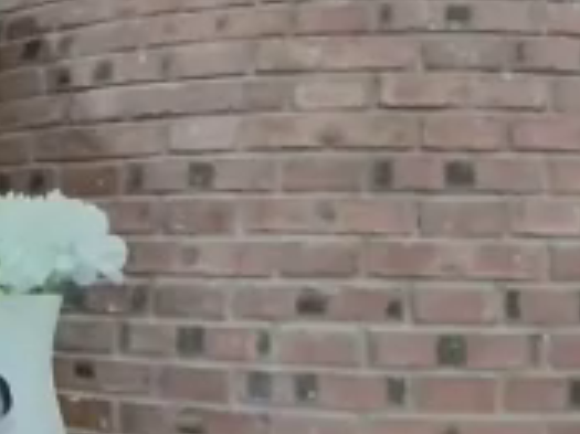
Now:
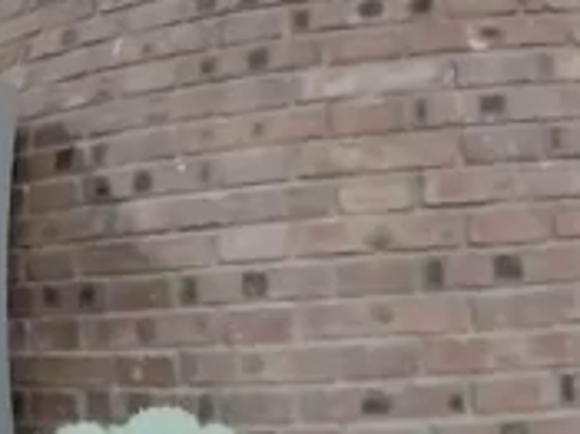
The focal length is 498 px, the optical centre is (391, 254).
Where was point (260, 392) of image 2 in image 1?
[194, 284]
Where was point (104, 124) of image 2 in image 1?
[74, 17]
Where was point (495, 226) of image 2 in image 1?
[449, 132]
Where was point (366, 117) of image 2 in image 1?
[330, 18]
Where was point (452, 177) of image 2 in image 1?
[410, 80]
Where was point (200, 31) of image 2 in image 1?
out of view
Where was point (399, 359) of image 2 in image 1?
[338, 259]
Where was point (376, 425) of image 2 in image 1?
[309, 326]
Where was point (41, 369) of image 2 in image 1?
out of view
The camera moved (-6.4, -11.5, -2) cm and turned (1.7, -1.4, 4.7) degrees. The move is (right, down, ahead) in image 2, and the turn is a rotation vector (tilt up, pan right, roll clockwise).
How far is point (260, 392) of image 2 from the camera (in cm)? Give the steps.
Same point in image 1: (194, 284)
Lens distortion: too large to triangulate
Depth ≈ 70.2 cm
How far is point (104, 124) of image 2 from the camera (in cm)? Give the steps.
Same point in image 1: (74, 17)
Lens distortion: too large to triangulate
Depth ≈ 76.5 cm
